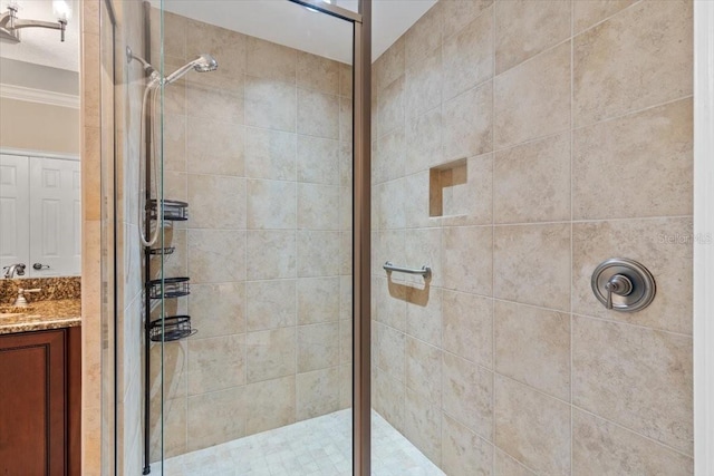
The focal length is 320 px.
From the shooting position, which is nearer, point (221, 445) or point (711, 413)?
point (711, 413)

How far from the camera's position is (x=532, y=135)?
1.12 m

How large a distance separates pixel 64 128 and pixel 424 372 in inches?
68.9

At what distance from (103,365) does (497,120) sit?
1.50 meters

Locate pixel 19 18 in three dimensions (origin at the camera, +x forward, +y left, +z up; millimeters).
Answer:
(1007, 1054, 687)

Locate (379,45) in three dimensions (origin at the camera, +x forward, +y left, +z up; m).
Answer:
(1.93, -0.14, 1.16)

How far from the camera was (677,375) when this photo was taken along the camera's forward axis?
77 cm

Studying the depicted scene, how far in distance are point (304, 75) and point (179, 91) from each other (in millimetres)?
506

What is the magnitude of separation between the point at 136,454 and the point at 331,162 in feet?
4.20

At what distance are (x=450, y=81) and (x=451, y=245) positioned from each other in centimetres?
76

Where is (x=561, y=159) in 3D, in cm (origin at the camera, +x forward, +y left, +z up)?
(103, -65, 25)

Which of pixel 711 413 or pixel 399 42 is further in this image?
pixel 399 42

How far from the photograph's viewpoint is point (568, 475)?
1003 millimetres

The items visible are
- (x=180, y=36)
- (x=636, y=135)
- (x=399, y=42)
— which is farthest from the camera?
(x=399, y=42)

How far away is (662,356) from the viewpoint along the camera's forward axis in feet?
2.63

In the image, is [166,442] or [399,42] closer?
[166,442]

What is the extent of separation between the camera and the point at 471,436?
1353mm

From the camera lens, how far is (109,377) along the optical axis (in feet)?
2.86

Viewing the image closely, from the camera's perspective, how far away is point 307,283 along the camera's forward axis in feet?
4.68

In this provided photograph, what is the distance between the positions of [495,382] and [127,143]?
1.53m

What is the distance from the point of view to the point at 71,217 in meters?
1.01

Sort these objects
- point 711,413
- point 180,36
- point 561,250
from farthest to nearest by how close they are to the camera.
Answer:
point 180,36 → point 561,250 → point 711,413

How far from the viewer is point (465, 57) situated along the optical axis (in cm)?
140
